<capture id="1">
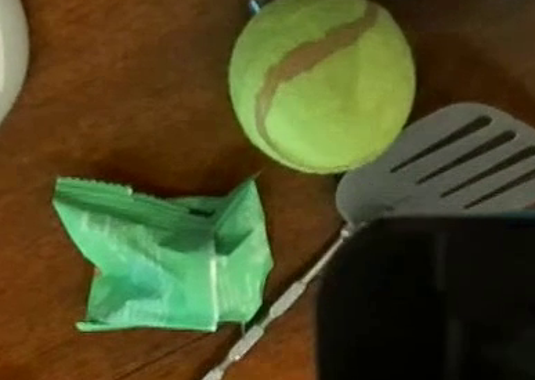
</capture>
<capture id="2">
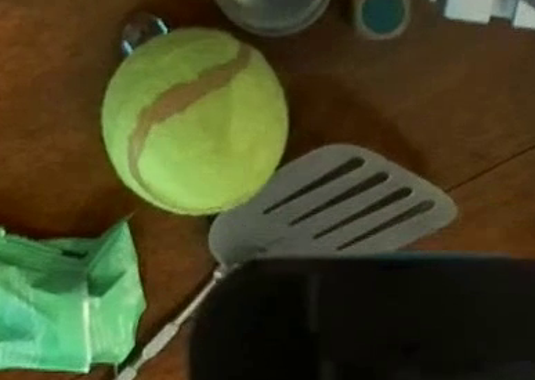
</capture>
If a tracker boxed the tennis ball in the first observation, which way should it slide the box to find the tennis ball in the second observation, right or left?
left
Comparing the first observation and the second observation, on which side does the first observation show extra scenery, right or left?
left
